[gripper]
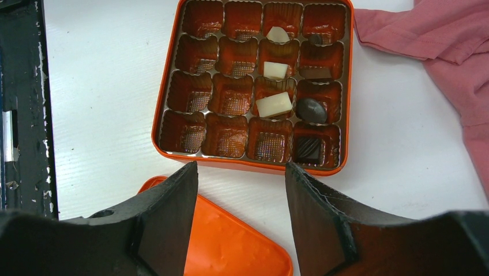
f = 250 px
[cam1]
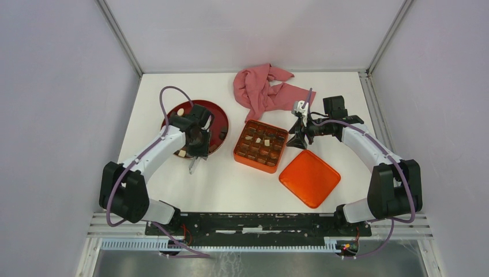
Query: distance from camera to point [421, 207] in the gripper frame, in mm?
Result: 253 millimetres or so.
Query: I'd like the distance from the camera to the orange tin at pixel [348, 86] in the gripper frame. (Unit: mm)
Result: That's 229 millimetres.
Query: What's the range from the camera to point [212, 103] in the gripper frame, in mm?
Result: Around 265 millimetres.
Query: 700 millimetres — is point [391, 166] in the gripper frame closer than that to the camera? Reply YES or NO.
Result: YES
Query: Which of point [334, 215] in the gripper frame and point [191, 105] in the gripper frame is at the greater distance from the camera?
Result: It would be point [191, 105] in the gripper frame.
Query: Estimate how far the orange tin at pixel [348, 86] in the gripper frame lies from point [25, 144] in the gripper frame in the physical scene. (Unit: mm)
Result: Somewhere around 392 millimetres.
